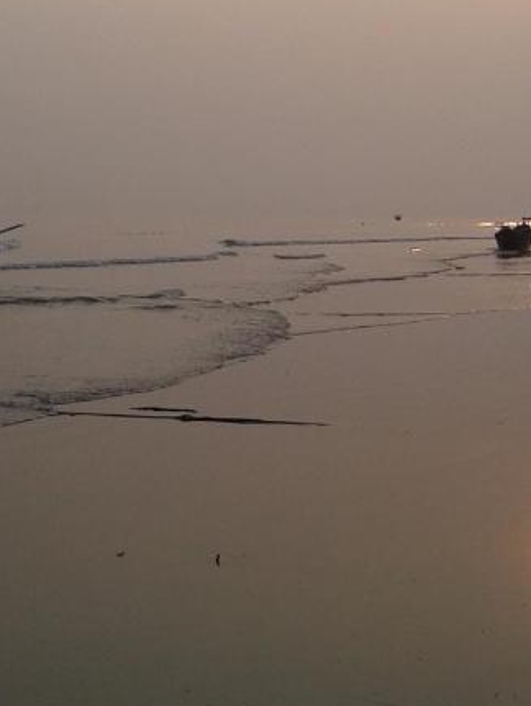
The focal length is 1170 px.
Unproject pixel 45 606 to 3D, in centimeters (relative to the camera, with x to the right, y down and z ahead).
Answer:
(-107, 122, 581)

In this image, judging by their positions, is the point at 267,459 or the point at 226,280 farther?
the point at 226,280

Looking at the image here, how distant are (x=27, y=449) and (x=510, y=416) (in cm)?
436

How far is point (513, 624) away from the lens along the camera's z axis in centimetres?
541

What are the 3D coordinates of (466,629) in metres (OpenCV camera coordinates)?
(0.89, 1.21, 5.36)

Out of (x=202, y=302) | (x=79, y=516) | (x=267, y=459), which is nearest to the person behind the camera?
(x=79, y=516)

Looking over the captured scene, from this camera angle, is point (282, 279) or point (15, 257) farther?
point (15, 257)

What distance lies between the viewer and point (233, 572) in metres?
6.30

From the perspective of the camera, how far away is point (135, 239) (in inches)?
2761

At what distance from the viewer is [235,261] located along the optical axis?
164ft

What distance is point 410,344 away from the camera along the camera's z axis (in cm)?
1711

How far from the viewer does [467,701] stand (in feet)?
15.0

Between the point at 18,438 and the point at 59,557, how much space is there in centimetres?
394

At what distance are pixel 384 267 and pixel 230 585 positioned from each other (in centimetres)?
3645

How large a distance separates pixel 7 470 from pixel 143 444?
1.30 metres

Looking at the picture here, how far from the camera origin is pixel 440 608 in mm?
5662

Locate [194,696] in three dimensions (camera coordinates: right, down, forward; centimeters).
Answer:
(-28, 132, 466)

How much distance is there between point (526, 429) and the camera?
10.2 meters

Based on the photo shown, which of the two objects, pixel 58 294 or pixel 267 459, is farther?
pixel 58 294

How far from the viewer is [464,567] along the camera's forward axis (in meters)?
6.28

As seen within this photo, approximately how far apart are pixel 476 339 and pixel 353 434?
778 centimetres

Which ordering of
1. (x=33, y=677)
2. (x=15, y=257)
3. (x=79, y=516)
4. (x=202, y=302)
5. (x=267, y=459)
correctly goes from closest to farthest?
(x=33, y=677)
(x=79, y=516)
(x=267, y=459)
(x=202, y=302)
(x=15, y=257)

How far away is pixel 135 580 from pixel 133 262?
41.4m
